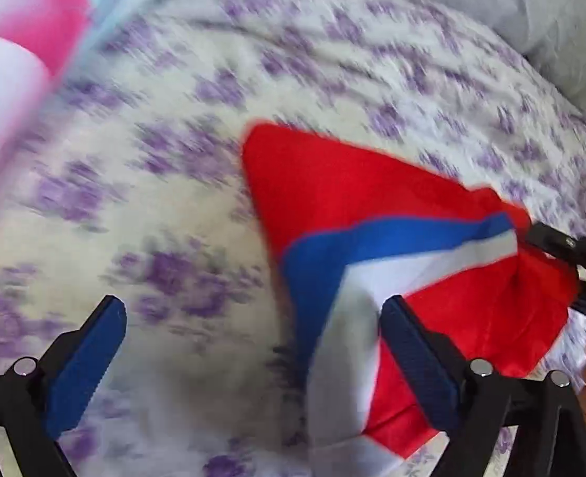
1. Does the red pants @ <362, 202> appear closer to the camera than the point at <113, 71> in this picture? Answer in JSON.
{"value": true}
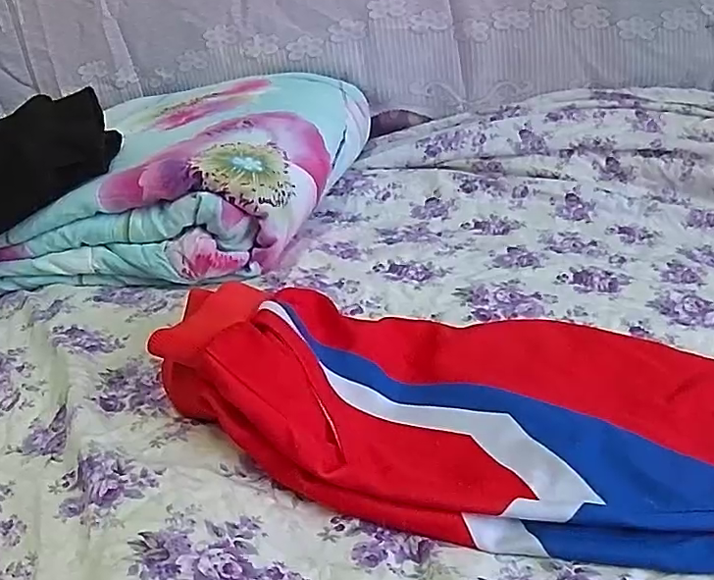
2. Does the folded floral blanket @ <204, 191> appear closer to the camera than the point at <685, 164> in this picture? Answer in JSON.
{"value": true}
